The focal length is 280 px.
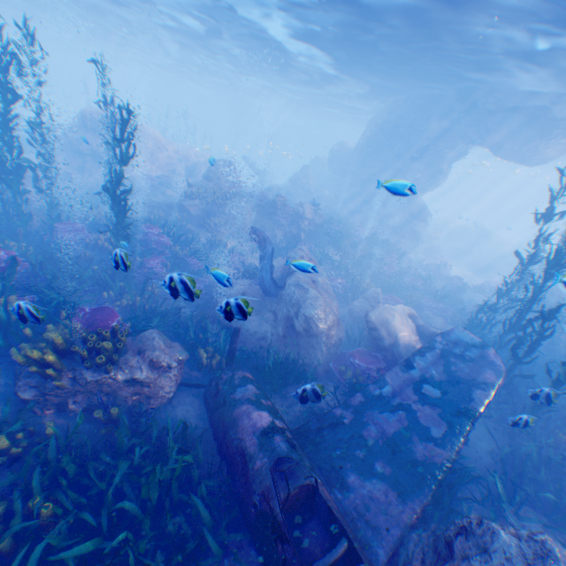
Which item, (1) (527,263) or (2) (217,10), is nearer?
(1) (527,263)

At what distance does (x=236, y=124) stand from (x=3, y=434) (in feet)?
213

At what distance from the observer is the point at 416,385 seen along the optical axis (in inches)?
282

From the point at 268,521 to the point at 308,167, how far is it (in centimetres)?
3011

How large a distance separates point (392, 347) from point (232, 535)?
22.1 ft

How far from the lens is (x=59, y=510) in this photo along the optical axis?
12.7ft

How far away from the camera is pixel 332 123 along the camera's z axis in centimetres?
5431

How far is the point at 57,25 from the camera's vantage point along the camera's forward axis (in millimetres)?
34125

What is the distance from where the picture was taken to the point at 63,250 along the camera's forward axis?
11.2m

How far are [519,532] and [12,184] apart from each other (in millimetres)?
15851

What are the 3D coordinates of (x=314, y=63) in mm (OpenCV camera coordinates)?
(2531, -17715, 22812)

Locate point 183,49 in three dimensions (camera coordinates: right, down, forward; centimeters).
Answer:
(-1045, -2447, 2972)

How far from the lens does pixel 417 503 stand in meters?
5.16

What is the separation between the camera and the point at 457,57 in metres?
15.5

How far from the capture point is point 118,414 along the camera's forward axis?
5703 mm

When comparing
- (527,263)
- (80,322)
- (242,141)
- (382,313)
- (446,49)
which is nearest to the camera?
(80,322)

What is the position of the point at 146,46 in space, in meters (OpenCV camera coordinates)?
(-15.75, -27.27, 32.62)

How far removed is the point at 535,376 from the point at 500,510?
5.92 meters

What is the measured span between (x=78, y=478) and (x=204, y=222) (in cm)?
1401

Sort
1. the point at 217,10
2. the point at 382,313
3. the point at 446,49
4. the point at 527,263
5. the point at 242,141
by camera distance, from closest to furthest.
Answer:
the point at 382,313
the point at 527,263
the point at 446,49
the point at 217,10
the point at 242,141

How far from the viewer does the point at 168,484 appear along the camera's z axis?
4938 mm

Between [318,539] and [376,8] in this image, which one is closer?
[318,539]

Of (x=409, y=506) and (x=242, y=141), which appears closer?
(x=409, y=506)
